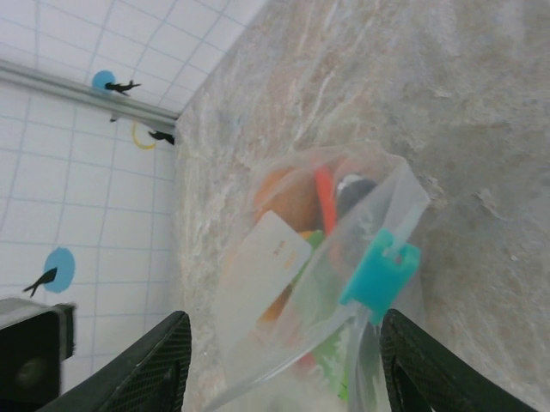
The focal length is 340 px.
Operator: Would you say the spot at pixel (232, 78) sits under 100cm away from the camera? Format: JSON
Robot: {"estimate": true}
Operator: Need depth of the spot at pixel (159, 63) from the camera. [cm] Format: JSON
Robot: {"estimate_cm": 67.1}
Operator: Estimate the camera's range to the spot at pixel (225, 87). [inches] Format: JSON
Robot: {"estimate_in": 23.1}
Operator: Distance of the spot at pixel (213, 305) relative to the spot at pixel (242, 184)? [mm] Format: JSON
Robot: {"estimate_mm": 188}
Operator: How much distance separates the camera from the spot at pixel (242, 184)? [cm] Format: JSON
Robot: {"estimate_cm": 49.0}
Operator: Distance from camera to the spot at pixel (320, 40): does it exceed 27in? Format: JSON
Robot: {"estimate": false}
